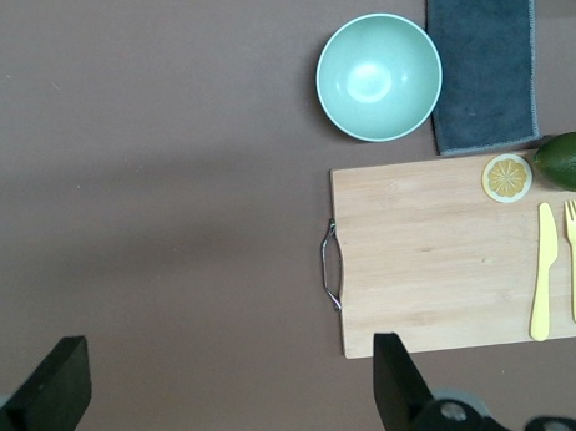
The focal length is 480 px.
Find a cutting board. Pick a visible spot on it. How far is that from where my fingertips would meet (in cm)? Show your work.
Where the fingertips would meet: at (232, 341), depth ≈ 16.4 cm
Cutting board: at (449, 259), depth ≈ 57.6 cm
Ahead = object depth - fingertip depth = 57.6 - 16.4 = 41.2 cm
Right of the fingertips ≈ 23.2 cm
Down from the fingertips ≈ 5.2 cm
Distance = √(ahead² + right² + down²) = √(41.2² + 23.2² + 5.2²) = 47.6 cm
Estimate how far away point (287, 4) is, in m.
0.546
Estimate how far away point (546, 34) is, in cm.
55.5
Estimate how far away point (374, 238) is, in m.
0.571
